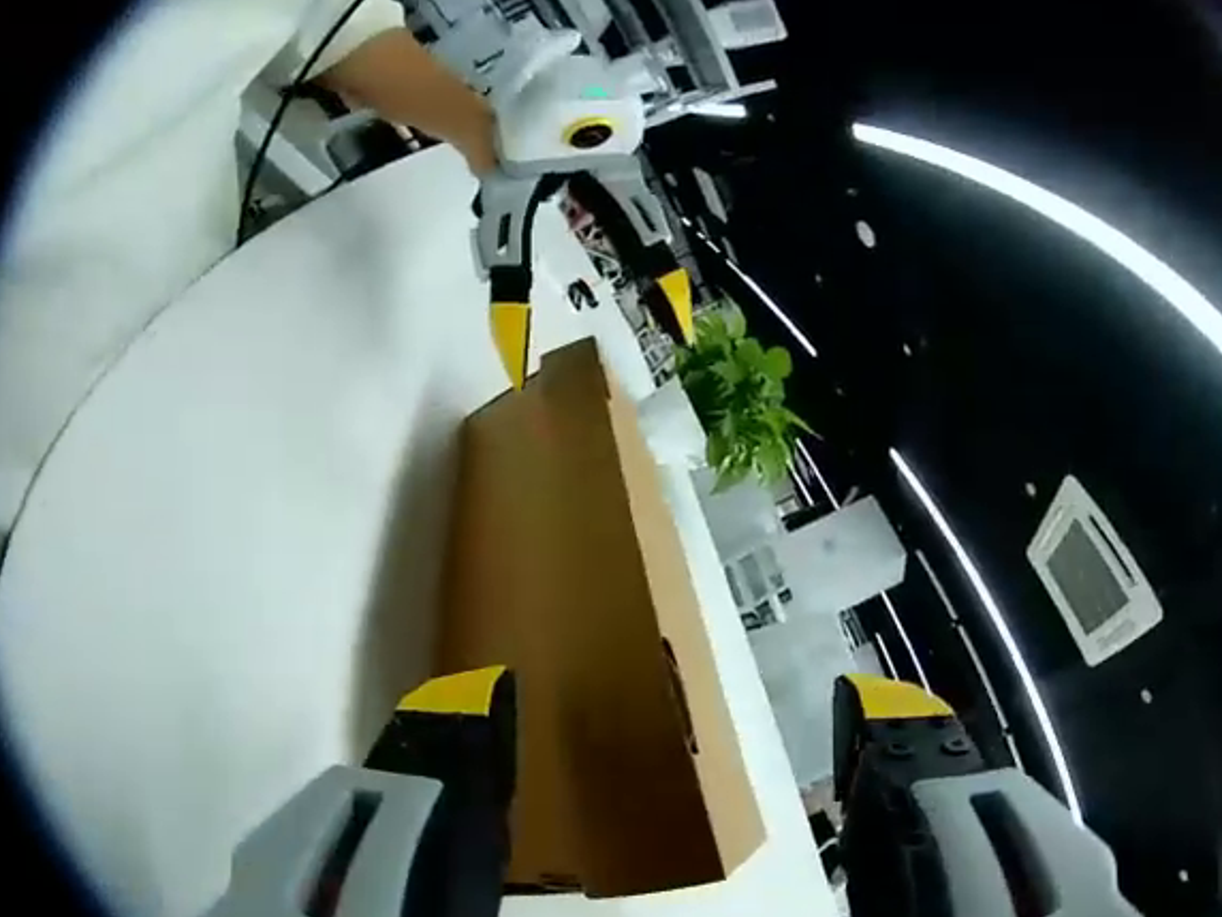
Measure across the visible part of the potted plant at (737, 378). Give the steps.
Actual span: about 35.3 cm
Edges: (716, 313), (772, 481)
Apparent span = sqrt((772 - 716)^2 + (481 - 313)^2) = 177 px
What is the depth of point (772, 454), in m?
0.843
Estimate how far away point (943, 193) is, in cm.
185.2
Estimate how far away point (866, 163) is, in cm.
234.9
